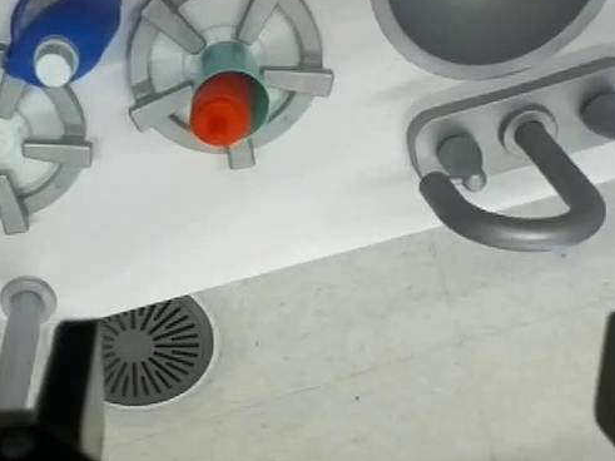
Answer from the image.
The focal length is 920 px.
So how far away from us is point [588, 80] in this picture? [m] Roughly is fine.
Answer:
0.68
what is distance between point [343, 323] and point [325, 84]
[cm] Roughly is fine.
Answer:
77
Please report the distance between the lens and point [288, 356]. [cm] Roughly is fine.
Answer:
138
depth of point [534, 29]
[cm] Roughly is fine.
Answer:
67
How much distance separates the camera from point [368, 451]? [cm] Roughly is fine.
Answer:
149
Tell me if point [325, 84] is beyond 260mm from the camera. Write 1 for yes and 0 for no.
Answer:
1
